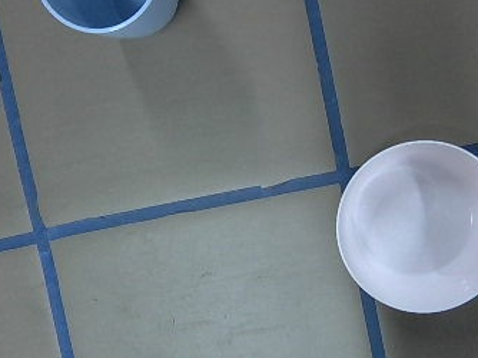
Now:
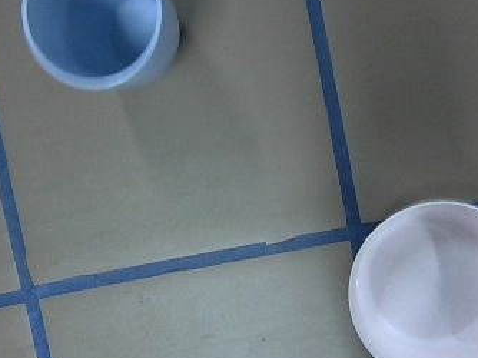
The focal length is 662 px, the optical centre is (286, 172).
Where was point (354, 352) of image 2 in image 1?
[343, 287]
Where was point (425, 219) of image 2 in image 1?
[410, 163]
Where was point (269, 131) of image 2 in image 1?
[263, 81]
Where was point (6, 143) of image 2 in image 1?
[18, 95]
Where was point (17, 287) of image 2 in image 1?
[29, 229]
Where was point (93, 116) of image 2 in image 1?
[99, 69]
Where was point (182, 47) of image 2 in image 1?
[181, 6]
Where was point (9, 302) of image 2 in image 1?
[21, 244]
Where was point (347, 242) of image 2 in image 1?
[336, 185]
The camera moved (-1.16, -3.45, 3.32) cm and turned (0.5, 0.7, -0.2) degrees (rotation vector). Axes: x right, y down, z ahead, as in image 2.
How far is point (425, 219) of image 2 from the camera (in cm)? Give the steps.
Match in image 1: (410, 163)
Lens distortion: small
Corrected for the turn = (410, 163) rotated by (-0.5, -0.7, 0.2) degrees = (402, 169)
Shift in y = 169 − 219 = -50 px
Pixels from centre = 169 − 172 = -3 px
Depth = (focal length × move down − pixels from centre × move ahead) ÷ shift = (662 × (-3.45) − (-3) × 3.32) ÷ (-50) = (-2283.9 − (-9.96)) ÷ (-50) = -2273.94 ÷ (-50) = 45.5 cm
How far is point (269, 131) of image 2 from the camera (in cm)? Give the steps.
Match in image 1: (263, 81)
Lens distortion: small
Corrected for the turn = (263, 81) rotated by (-0.5, -0.7, 0.2) degrees = (255, 87)
Shift in y = 87 − 131 = -44 px
Pixels from centre = 87 − 172 = -85 px
Depth = (focal length × move down − pixels from centre × move ahead) ÷ shift = (662 × (-3.45) − (-85) × 3.32) ÷ (-44) = (-2283.9 − (-282.2)) ÷ (-44) = -2001.7 ÷ (-44) = 45.5 cm
